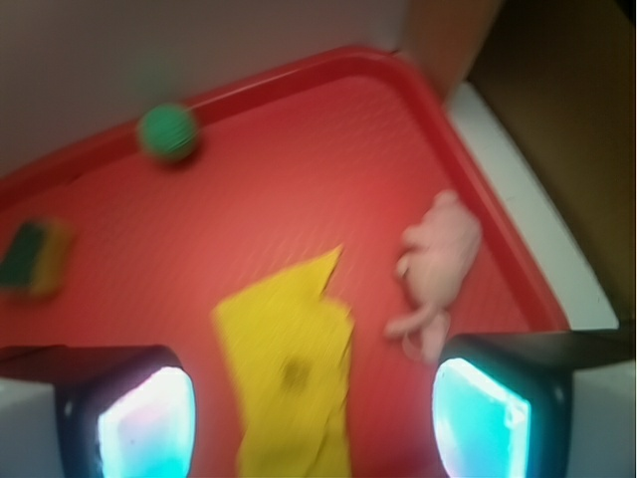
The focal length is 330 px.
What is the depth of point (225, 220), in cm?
23.9
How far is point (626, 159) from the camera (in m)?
0.17
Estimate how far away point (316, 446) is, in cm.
18.1
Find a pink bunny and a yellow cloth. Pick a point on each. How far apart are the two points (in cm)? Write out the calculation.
Pink bunny: at (443, 244), depth ≈ 19.6 cm
Yellow cloth: at (284, 334), depth ≈ 20.0 cm
Gap in the image plane ≈ 11.0 cm
Depth gap = 20.0 - 19.6 = 0.4 cm
Distance = √(gap in the image plane² + depth gap²) = √(11.0² + 0.4²) = 11.0 cm
